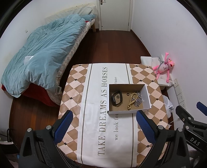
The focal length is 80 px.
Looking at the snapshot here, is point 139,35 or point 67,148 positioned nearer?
point 67,148

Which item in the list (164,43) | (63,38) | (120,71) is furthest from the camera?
(164,43)

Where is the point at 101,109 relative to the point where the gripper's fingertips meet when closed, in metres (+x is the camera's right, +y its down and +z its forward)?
(-0.013, 0.065, 0.227)

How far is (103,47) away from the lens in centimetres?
137.2

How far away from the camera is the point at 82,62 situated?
1172 mm

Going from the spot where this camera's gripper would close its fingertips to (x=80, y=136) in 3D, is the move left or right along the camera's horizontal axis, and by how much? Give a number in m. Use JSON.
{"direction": "left", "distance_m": 0.107}

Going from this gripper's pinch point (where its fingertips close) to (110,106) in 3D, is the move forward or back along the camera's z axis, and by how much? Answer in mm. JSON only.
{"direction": "forward", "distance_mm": 230}

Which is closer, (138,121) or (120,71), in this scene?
(138,121)

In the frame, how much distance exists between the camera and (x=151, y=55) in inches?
42.68

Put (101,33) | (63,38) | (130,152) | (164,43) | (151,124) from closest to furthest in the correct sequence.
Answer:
(151,124)
(130,152)
(63,38)
(164,43)
(101,33)

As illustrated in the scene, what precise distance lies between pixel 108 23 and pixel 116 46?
3.452 ft

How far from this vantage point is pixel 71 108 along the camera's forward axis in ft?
1.19

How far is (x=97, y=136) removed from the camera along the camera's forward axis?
0.29 m

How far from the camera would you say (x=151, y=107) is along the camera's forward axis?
0.34m

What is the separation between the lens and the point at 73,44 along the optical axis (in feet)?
2.13

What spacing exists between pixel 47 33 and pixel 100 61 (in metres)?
1.30

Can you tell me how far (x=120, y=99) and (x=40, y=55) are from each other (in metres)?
0.56

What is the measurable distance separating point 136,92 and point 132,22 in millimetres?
2264

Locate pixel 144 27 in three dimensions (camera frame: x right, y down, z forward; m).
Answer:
(0.784, -1.152, 1.042)

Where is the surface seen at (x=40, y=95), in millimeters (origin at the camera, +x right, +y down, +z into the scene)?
(-534, 65, 501)

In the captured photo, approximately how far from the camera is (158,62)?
811 millimetres

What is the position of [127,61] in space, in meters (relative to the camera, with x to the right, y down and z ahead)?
(0.365, -0.416, 1.158)

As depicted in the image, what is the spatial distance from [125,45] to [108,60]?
23.33 inches

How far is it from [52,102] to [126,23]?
8.098 feet

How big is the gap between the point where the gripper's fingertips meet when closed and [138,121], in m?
0.06

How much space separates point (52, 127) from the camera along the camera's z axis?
0.07 m

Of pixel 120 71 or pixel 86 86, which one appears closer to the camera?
pixel 86 86
